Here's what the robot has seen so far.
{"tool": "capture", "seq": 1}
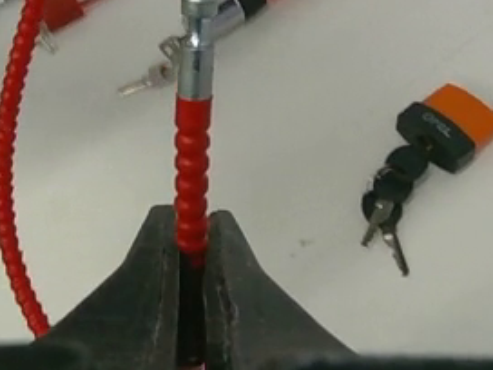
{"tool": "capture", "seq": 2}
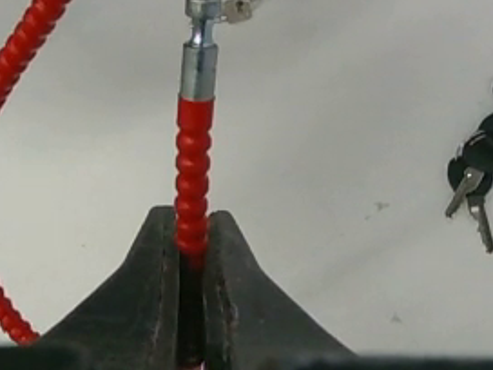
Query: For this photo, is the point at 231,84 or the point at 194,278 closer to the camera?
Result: the point at 194,278
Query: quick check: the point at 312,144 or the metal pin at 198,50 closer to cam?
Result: the metal pin at 198,50
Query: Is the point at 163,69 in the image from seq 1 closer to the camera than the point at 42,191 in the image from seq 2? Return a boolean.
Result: false
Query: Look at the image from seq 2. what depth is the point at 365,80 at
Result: 0.421 meters
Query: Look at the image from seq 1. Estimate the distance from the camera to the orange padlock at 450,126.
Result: 0.408 meters
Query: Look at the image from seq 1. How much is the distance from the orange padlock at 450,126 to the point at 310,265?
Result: 0.111 meters
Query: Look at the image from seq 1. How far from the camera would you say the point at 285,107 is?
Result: 0.464 meters
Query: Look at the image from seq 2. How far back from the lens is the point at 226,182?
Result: 0.405 meters
